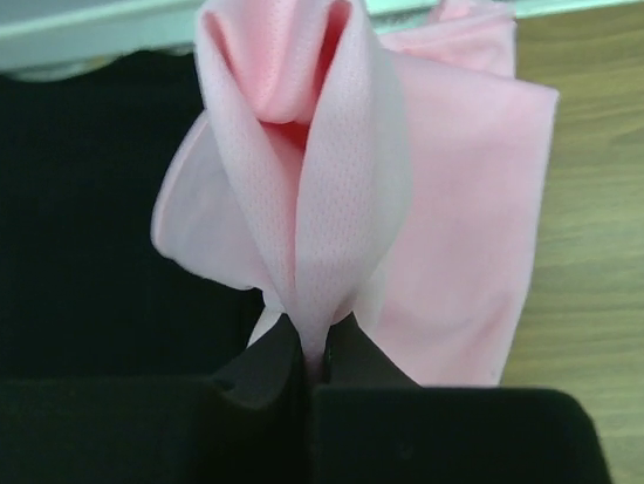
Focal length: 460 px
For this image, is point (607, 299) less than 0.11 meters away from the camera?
No.
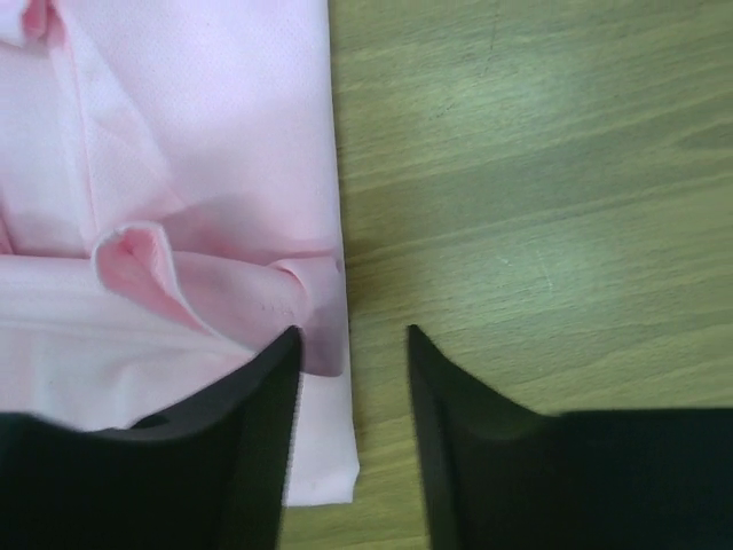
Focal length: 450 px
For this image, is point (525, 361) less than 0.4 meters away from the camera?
Yes.
